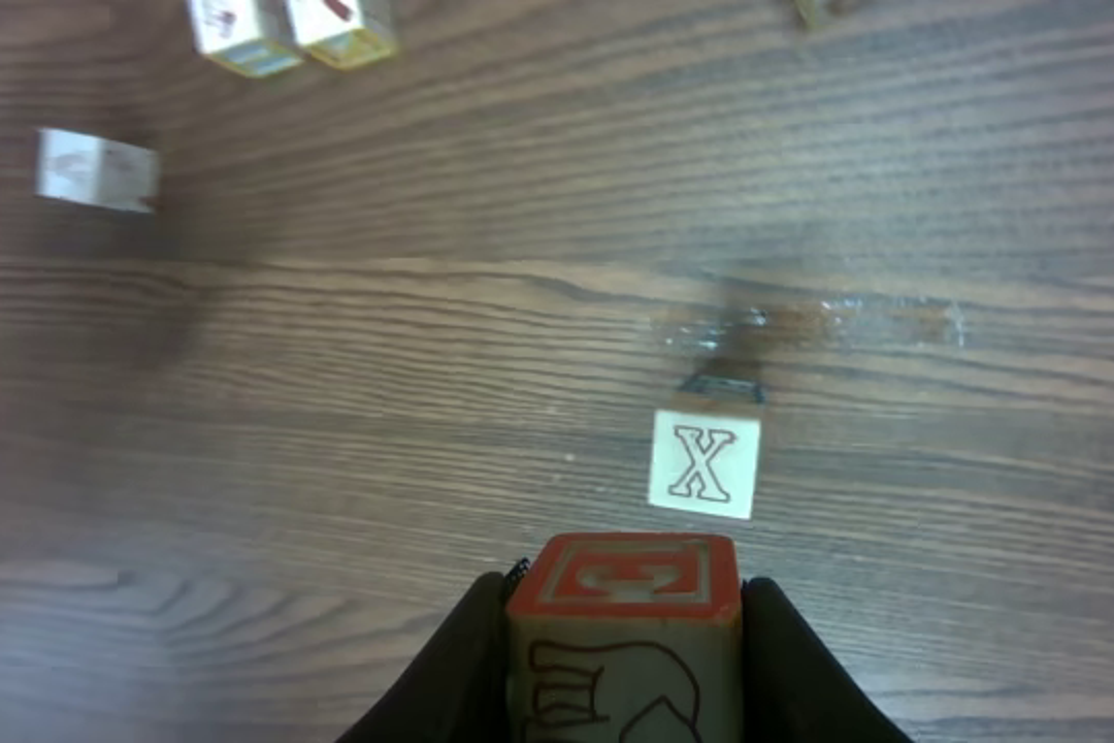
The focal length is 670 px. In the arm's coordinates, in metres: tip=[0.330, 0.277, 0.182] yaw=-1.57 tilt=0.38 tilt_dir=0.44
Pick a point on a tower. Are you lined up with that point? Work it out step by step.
Tower: at (704, 463)
Where the gripper would land: (646, 614)
Offset right in the image ≈ -0.001 m
Offset up in the image ≈ -0.001 m
Image right, in the arm's axes = (cos(yaw), sin(yaw)) = (cos(-1.57), sin(-1.57)) = (0.001, -1.000)
Image up, in the arm's axes = (-sin(yaw), cos(yaw)) = (1.000, 0.001)
Move = offset right × image right + offset up × image up = -0.001 × (0.001, -1.000) + (-0.001) × (1.000, 0.001) = (-0.001, 0.001) m
Target = tip + move = (0.330, 0.277) + (-0.001, 0.001) = (0.329, 0.278) m
Length of the move = √((-0.001)² + 0.001²) = 0.001 m
Lined up (within 0.02 m)? 0.001 < 0.02, so yes
